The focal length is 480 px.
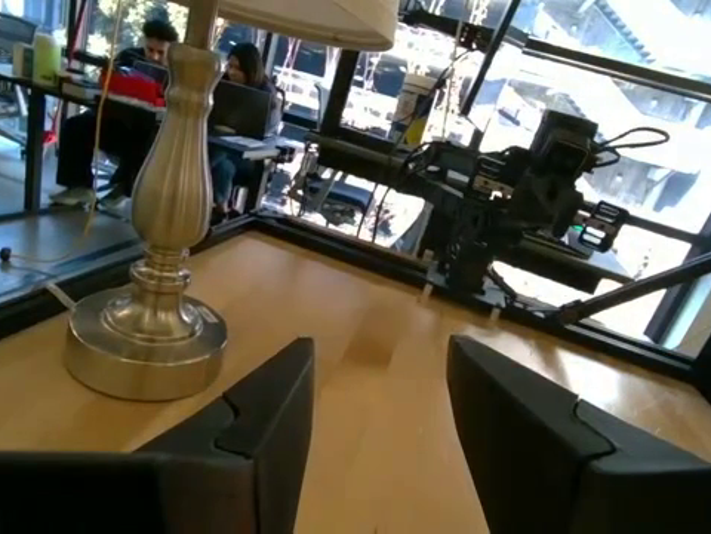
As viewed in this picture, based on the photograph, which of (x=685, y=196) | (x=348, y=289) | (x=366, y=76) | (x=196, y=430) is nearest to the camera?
(x=196, y=430)

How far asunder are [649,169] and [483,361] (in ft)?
11.575

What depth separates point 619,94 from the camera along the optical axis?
298.1cm

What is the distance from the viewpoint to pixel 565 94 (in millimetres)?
3031

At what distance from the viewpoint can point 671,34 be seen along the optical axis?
2.839 m

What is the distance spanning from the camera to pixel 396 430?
396 mm

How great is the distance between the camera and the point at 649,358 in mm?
727

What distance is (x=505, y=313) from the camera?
0.749m

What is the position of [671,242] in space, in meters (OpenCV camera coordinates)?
(1.973, -0.152, 3.108)

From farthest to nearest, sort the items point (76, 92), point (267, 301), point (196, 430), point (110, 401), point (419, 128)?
point (76, 92)
point (419, 128)
point (267, 301)
point (110, 401)
point (196, 430)

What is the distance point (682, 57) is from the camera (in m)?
2.863

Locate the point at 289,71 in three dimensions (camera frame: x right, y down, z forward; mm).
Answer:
(-385, -1127, 2763)

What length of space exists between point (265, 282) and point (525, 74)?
294.4cm

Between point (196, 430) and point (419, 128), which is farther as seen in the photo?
point (419, 128)

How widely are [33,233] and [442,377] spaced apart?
7.815 ft

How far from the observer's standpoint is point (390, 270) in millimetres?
773

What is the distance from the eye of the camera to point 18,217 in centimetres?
231.3

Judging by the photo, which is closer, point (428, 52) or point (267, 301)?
point (267, 301)

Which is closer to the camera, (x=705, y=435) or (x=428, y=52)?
(x=705, y=435)

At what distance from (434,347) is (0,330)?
43.0 centimetres

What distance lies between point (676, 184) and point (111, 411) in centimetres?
351.3

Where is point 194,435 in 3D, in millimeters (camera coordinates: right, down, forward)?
(-21, 22, 61)

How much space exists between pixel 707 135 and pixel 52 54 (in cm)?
349.7
